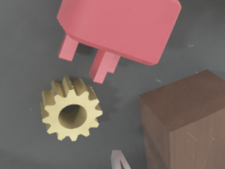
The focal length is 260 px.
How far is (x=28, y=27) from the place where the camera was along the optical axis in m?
0.116

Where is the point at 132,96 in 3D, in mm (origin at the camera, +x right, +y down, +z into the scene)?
(12, 7, 152)

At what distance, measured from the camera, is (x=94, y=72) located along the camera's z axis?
104 mm

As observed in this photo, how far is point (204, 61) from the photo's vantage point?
15.9 cm

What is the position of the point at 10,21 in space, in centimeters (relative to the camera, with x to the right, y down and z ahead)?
(-4.8, -3.0, 11.2)

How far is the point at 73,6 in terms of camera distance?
87 mm

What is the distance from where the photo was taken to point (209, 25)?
149 millimetres

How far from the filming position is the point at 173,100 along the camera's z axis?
0.463 feet

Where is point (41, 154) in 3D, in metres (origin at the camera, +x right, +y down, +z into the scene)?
(-0.043, 0.043, 0.150)

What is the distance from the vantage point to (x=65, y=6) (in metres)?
0.100

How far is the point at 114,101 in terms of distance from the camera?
150 mm

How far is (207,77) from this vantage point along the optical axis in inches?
6.05
